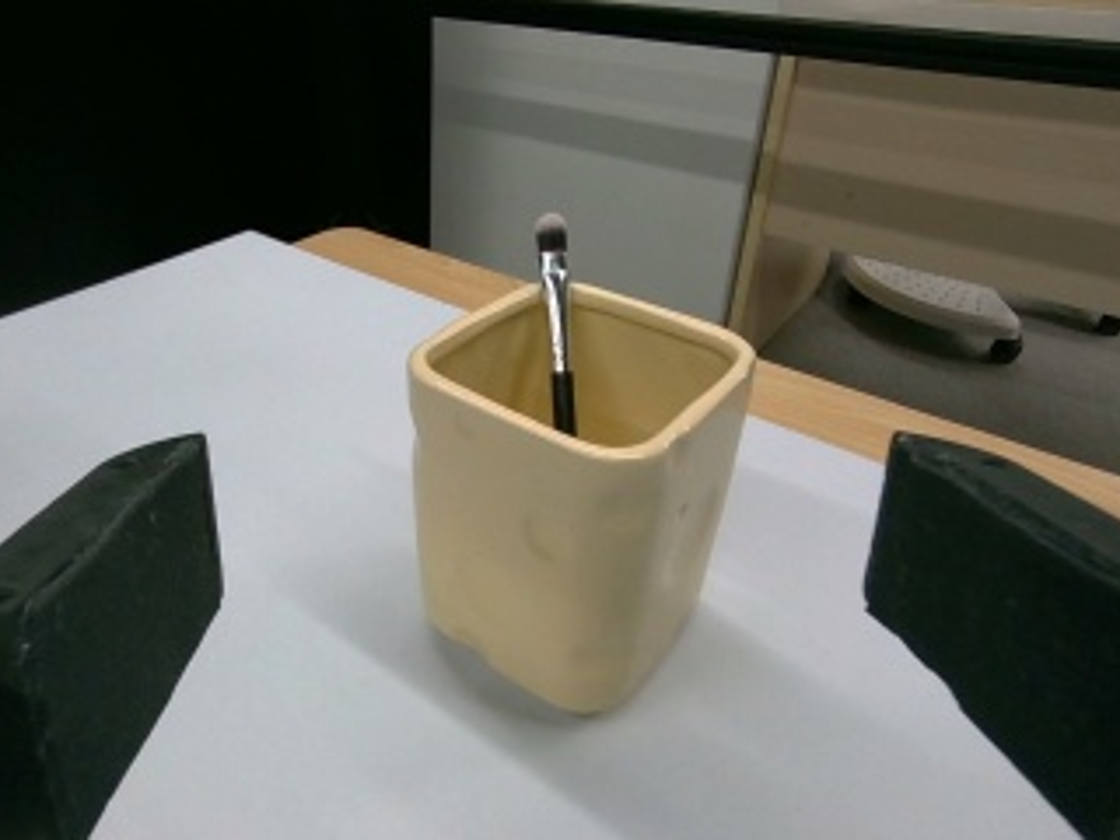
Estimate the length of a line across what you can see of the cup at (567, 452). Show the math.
Real span ≈ 12.7 cm
Endpoints: (462, 646), (649, 305)
Span in the image = sqrt((649 - 462)^2 + (646 - 305)^2) = 389 px
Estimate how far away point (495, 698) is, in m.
0.250
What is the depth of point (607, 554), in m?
0.195
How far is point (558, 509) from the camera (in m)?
0.191
